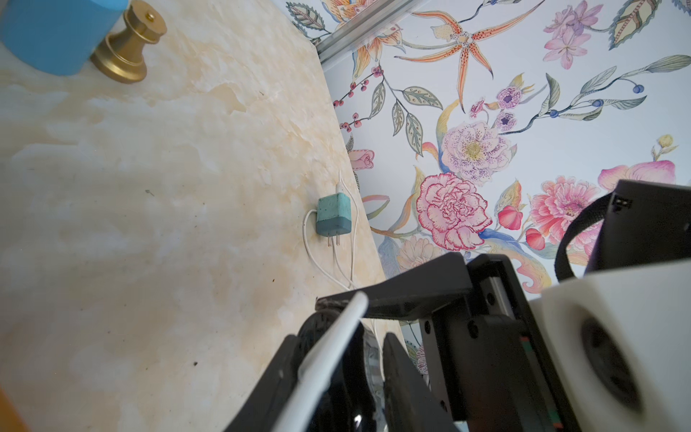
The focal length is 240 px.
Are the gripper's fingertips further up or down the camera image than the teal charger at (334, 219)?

down

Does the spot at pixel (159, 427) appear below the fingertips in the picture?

yes

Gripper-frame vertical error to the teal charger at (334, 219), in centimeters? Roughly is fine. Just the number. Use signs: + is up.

-6

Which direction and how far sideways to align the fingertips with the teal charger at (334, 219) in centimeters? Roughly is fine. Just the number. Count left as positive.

1

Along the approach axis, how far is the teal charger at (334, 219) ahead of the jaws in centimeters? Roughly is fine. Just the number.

20

